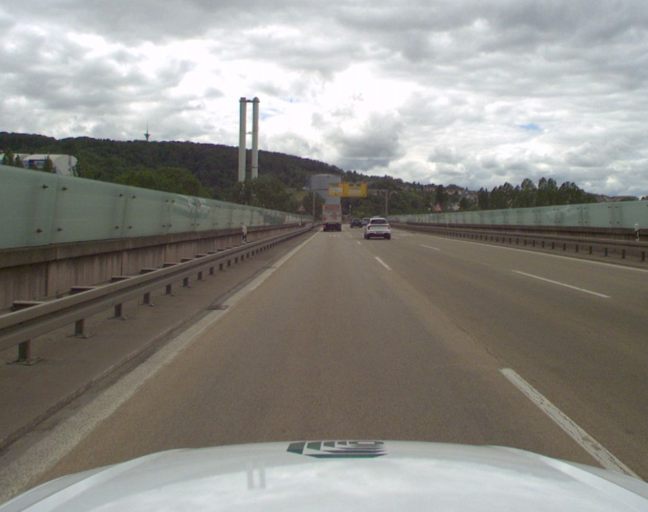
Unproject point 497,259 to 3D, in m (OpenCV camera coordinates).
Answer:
(6.58, 0.10, 22.38)

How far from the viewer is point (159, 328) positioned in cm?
819

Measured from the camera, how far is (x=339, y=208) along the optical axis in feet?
250

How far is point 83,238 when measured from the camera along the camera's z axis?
9.80 m

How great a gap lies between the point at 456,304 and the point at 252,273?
7.50 metres

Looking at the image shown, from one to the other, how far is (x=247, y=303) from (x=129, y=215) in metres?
2.98

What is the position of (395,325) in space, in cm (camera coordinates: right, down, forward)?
(104, 98, 866)

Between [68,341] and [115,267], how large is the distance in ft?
13.6

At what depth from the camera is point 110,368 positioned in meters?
6.17

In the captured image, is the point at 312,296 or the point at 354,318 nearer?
the point at 354,318

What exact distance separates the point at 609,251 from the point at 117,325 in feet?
69.7

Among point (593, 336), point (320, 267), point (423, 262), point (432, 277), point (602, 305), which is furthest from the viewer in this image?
point (423, 262)

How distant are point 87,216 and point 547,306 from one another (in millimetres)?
7908

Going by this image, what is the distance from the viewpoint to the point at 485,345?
7.15 meters

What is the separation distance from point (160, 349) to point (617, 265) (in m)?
16.2

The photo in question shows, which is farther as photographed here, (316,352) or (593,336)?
(593,336)

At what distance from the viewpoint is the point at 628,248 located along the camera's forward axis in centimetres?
1962

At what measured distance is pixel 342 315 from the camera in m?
9.49

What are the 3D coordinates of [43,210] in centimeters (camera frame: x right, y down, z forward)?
(-390, -63, 823)

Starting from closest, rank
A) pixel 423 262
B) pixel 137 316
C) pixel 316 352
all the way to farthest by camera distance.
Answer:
1. pixel 316 352
2. pixel 137 316
3. pixel 423 262

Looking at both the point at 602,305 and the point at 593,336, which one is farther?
the point at 602,305

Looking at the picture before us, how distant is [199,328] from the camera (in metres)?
8.50

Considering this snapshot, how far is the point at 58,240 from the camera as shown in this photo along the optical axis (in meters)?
8.77
